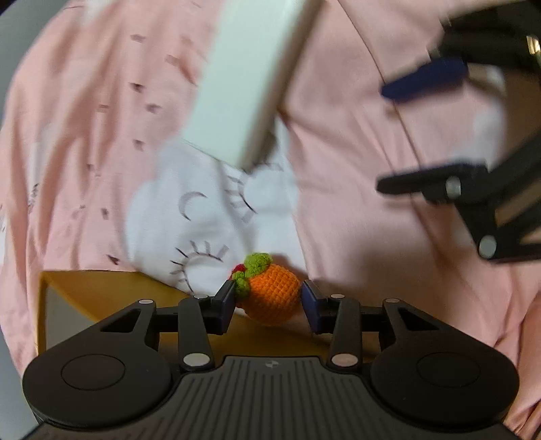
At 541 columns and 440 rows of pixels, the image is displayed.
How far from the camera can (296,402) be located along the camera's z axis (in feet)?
0.15

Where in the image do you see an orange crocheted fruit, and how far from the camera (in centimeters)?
[274,298], 14.4 centimeters

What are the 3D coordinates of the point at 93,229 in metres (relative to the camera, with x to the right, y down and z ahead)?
(-0.177, 0.004, 0.206)

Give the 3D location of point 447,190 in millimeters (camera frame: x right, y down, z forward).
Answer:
(79, -16, 92)

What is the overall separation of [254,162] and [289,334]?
0.13m

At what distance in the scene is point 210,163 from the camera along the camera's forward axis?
19.3cm

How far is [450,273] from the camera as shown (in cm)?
14.4

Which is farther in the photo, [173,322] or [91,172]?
[91,172]

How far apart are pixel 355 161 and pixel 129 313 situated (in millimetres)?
167

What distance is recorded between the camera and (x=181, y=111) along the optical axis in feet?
0.63

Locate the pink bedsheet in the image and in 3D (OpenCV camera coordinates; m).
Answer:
[355,220], at (0.060, -0.004, 0.171)

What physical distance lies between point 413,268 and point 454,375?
122mm

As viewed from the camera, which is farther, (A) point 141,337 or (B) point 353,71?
(B) point 353,71

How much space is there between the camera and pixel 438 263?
14.7 centimetres

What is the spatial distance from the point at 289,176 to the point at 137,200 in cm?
13.1

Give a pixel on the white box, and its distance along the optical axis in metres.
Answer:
(247, 78), 0.156 metres

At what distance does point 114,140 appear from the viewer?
0.674 ft

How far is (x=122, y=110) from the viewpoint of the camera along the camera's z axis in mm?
217

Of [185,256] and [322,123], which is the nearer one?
[322,123]

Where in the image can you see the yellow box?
[101, 288]

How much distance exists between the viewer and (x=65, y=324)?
0.15 m
